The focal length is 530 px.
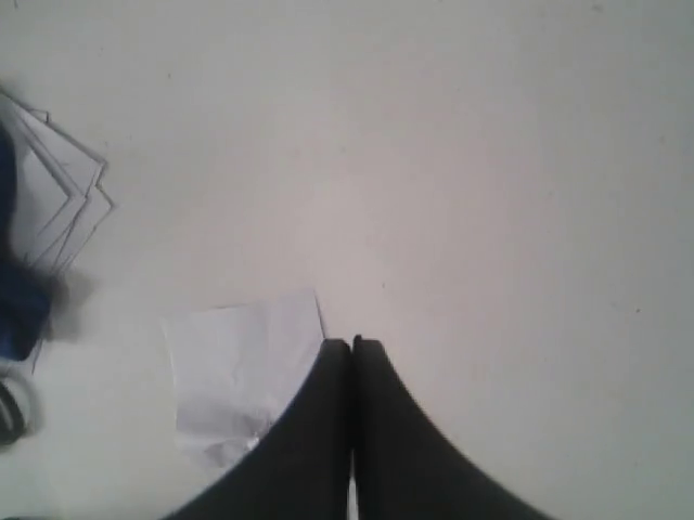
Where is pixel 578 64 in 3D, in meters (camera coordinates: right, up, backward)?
(0.110, 0.081, -0.253)

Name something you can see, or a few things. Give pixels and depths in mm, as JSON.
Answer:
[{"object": "white paper scrap", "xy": [244, 369], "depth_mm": 325}]

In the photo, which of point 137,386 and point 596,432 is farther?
point 137,386

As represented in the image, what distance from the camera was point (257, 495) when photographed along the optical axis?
6.3 centimetres

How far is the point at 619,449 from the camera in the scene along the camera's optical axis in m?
0.267

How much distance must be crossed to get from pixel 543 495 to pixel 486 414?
0.049m

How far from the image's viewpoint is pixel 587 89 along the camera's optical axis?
10.00 inches

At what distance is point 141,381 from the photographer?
345 millimetres

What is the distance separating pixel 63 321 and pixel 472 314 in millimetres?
265

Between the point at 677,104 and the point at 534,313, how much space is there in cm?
11.7

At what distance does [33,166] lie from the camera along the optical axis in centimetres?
34.5

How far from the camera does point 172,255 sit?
12.95 inches

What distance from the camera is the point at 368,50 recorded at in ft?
0.917

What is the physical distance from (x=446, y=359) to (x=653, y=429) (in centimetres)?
10.3

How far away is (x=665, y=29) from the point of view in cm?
24.2

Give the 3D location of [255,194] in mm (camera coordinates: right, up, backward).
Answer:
(-52, 24, -308)
